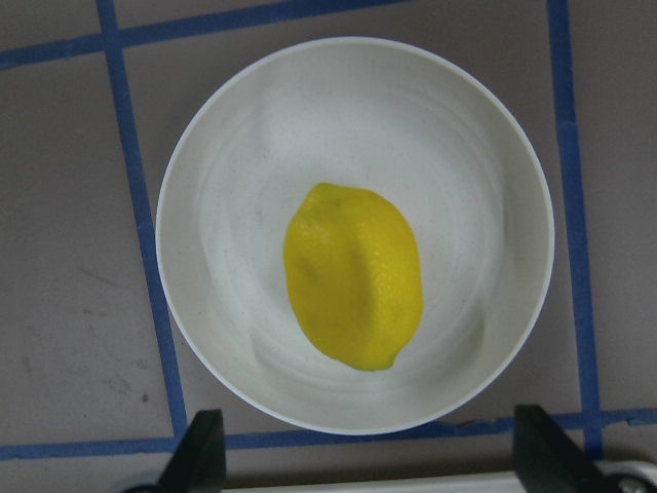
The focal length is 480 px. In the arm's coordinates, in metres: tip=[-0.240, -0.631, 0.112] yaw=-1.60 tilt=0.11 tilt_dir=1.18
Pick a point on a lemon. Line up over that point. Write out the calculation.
Lemon: at (350, 249)
Spot straight below the gripper: (369, 364)
Offset right in the picture ≈ -0.007 m
Offset up in the picture ≈ 0.054 m
Picture right, in the arm's axes = (cos(yaw), sin(yaw)) = (cos(-1.60), sin(-1.60)) = (-0.029, -1.000)
Picture up, in the arm's axes = (-sin(yaw), cos(yaw)) = (1.000, -0.029)
Move = offset right · picture right + offset up · picture up = -0.007 · (-0.029, -1.000) + 0.054 · (1.000, -0.029) = (0.054, 0.005) m
New position = tip + move = (-0.240, -0.631) + (0.054, 0.005) = (-0.186, -0.626) m
Length of the move = √(0.054² + 0.005²) = 0.054 m
Lined up before moving (within 0.02 m)? 0.054 ≥ 0.02, so no
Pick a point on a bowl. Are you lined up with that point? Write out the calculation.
Bowl: at (377, 115)
Spot straight below the gripper: (369, 364)
Offset right in the picture ≈ 0.006 m
Offset up in the picture ≈ 0.119 m
Picture right, in the arm's axes = (cos(yaw), sin(yaw)) = (cos(-1.60), sin(-1.60)) = (-0.029, -1.000)
Picture up, in the arm's axes = (-sin(yaw), cos(yaw)) = (1.000, -0.029)
Move = offset right · picture right + offset up · picture up = 0.006 · (-0.029, -1.000) + 0.119 · (1.000, -0.029) = (0.119, -0.009) m
New position = tip + move = (-0.240, -0.631) + (0.119, -0.009) = (-0.121, -0.640) m
Length of the move = √(0.119² + (-0.009)²) = 0.119 m
Lined up (within 0.02 m)? 0.119 ≥ 0.02, so no
